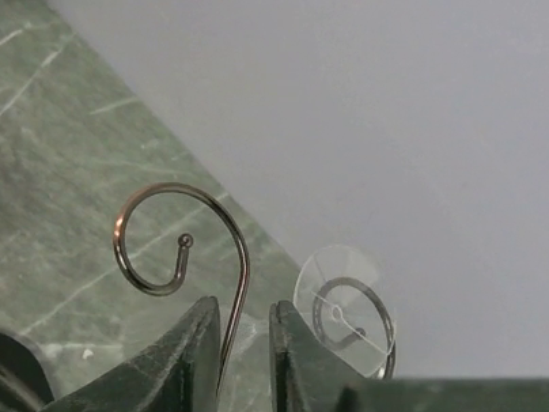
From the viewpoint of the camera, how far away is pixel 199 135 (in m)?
0.608

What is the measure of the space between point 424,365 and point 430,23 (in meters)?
0.443

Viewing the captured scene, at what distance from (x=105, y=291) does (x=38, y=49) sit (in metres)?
0.256

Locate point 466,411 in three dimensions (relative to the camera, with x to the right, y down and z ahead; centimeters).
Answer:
(1.2, 1.3, 3.4)

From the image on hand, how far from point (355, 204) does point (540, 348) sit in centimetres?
25.2

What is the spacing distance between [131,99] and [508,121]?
1.277ft

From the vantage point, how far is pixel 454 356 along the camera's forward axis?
64.4 centimetres

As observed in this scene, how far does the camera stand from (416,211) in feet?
1.773

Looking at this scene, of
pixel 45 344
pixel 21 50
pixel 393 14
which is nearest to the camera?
pixel 393 14

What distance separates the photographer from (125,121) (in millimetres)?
588

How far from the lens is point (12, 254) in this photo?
18.54 inches

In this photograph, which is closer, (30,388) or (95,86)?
(30,388)

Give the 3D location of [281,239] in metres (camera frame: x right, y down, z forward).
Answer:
(0.009, 0.043, 0.665)

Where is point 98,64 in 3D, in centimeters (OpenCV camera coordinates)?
(-19.2, -15.3, 58.8)

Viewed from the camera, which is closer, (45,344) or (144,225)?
(45,344)

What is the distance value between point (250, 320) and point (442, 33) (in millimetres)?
365

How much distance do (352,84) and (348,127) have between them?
0.148ft

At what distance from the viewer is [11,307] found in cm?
45.6

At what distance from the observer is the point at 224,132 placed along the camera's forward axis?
0.589 meters

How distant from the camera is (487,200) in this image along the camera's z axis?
49.1 cm

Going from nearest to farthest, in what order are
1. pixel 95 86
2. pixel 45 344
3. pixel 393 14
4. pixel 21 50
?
pixel 393 14, pixel 45 344, pixel 21 50, pixel 95 86

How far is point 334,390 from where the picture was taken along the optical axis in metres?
0.081

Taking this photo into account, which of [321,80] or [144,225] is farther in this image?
[144,225]
